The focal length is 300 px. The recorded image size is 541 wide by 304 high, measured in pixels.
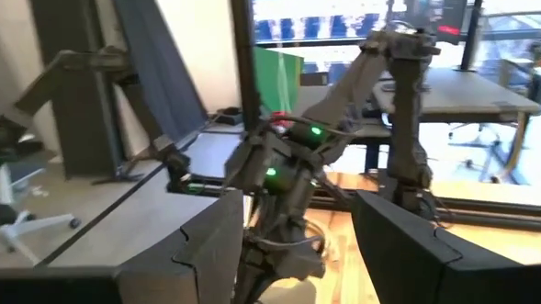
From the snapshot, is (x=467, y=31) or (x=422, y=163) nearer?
(x=422, y=163)

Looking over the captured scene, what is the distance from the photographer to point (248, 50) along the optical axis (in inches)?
24.97

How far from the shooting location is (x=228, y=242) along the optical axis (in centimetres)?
8.3

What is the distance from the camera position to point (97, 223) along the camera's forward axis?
213.3cm

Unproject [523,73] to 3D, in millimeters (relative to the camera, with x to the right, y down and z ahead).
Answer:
(1966, -608, 2267)

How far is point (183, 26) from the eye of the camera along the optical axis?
322.2 cm

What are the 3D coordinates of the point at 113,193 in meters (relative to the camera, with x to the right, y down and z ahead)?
(-1.311, 0.345, 2.480)

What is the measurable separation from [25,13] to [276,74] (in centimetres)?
233.1

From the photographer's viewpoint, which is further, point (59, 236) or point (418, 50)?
point (59, 236)

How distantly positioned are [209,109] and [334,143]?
3428 mm

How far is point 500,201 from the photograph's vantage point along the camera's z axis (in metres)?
0.707

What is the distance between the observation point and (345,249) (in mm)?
628

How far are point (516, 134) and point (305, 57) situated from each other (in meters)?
2.236

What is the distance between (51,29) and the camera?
240.0 centimetres

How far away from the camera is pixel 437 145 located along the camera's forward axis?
288.3 centimetres

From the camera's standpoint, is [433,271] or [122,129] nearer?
[433,271]

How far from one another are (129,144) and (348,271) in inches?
108.14

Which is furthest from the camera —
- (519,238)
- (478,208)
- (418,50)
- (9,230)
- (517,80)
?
(517,80)

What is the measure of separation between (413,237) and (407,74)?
1.738 feet

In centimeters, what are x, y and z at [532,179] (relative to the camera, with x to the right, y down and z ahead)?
(197.6, 20.8, 220.1)

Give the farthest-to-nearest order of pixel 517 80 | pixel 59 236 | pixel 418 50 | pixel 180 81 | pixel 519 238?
pixel 180 81 > pixel 517 80 > pixel 59 236 > pixel 519 238 > pixel 418 50

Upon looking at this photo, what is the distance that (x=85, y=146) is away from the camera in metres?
2.615

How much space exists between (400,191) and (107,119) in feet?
8.274
